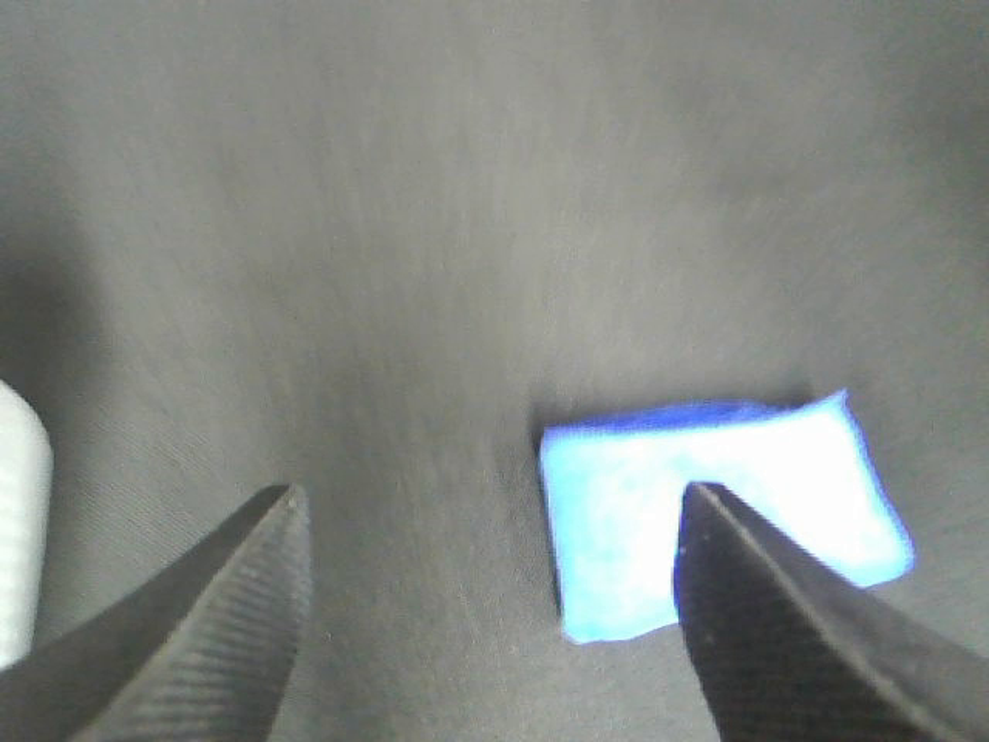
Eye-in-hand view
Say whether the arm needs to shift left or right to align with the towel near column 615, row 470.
right
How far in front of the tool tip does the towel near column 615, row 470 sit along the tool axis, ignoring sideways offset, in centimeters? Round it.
23cm
